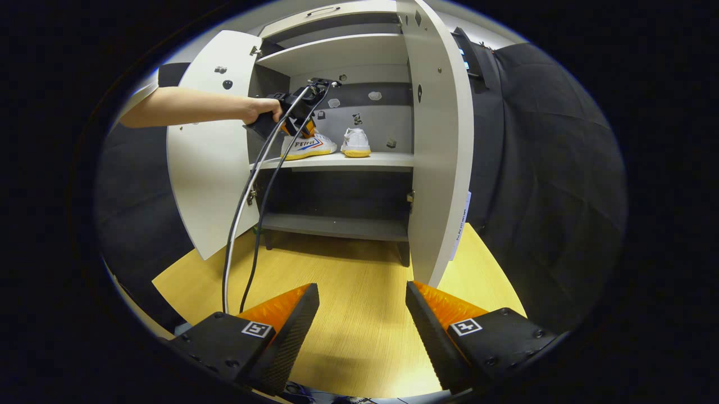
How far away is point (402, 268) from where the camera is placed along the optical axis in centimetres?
47.1

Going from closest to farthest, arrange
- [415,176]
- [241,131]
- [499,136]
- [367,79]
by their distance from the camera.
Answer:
[415,176]
[241,131]
[367,79]
[499,136]

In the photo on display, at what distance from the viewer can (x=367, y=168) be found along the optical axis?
68.4 centimetres

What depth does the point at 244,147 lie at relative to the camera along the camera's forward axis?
41.1 centimetres

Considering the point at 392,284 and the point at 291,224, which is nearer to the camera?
the point at 392,284

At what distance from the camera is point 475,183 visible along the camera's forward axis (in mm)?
789

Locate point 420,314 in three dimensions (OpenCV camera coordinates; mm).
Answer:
(41, 83, 96)

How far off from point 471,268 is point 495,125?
803mm

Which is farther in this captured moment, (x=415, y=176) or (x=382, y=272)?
(x=382, y=272)

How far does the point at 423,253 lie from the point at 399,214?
31.5cm

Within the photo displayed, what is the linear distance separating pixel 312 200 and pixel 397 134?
430 mm

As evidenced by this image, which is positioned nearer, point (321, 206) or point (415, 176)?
point (415, 176)

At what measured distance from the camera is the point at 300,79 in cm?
54.0

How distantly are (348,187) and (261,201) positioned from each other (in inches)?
13.86

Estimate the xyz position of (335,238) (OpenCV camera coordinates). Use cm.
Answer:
(-9.2, 13.1, 63.6)

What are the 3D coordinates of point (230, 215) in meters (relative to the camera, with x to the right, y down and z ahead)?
(-0.343, 0.027, 0.382)

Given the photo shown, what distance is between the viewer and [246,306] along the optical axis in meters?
0.310

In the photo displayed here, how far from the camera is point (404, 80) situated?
0.483 meters

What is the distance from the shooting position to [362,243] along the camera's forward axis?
0.603 m

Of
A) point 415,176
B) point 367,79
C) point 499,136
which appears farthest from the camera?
point 499,136

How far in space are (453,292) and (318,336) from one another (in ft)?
1.126

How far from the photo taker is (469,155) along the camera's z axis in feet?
0.396

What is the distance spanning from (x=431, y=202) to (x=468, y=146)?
0.355 feet
